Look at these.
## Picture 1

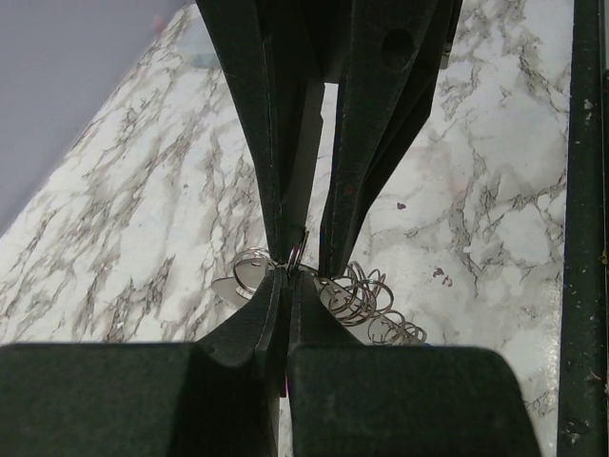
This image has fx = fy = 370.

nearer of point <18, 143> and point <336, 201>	Point <336, 201>
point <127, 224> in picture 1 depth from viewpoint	0.476 m
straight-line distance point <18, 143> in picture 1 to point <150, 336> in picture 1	0.418 m
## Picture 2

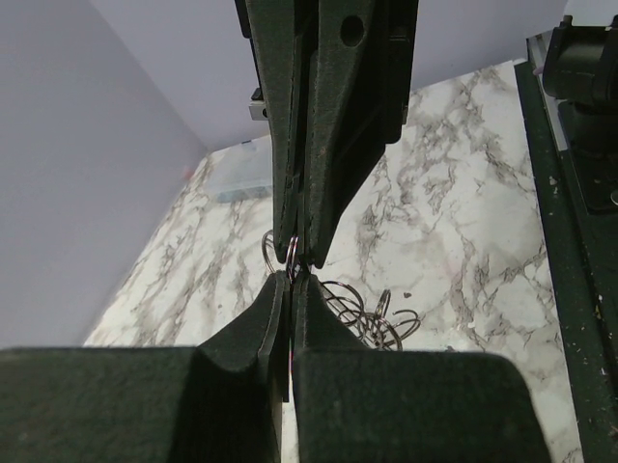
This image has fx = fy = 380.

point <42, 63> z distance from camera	0.655 m
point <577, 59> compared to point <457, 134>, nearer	Point <577, 59>
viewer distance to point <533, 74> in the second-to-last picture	0.406 m
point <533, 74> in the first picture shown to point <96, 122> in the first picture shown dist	0.656 m
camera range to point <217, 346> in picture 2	0.079 m
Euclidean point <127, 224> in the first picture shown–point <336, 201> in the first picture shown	0.431 m
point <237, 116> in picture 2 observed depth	0.888 m
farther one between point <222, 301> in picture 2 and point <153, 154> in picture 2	Point <153, 154> in picture 2
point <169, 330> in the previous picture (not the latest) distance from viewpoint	0.373 m
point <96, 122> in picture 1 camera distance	0.639 m
